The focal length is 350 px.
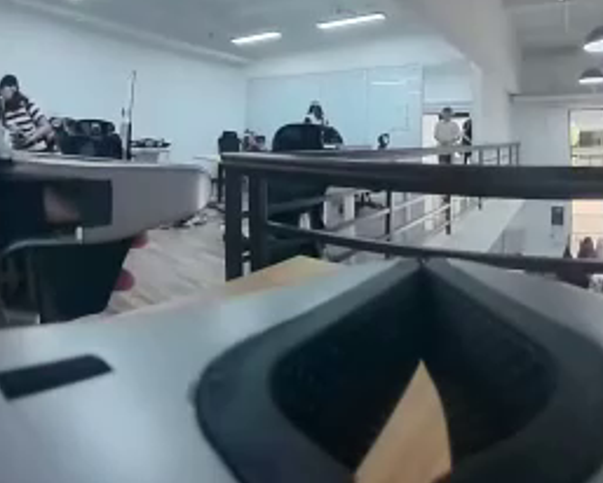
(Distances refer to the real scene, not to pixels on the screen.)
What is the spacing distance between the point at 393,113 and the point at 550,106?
249.7 centimetres

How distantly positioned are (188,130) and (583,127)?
6312 mm

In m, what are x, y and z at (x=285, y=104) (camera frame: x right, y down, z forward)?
(-0.344, -2.153, 5.589)

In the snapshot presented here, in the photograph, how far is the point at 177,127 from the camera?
19.070ft

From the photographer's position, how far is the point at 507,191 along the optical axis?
72.6cm

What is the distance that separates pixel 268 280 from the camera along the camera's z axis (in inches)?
33.96

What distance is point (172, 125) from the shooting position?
5.747 metres

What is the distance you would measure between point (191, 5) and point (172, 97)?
5.180ft

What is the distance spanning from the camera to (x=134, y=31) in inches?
193.79

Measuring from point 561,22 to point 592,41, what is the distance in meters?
1.946

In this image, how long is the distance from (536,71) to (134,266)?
573.6 cm

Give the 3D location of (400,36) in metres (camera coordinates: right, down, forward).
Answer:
(1.382, -3.036, 4.586)

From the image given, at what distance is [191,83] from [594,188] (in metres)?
6.211

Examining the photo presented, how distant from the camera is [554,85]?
4.106 m

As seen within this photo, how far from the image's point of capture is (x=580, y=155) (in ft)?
13.269

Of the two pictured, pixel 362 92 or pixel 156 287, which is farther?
pixel 362 92

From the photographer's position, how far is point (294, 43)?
5566 mm

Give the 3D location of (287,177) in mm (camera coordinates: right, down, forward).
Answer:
(-49, -201, 1166)

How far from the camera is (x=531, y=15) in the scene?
3680 millimetres

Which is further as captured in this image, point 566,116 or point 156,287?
point 566,116
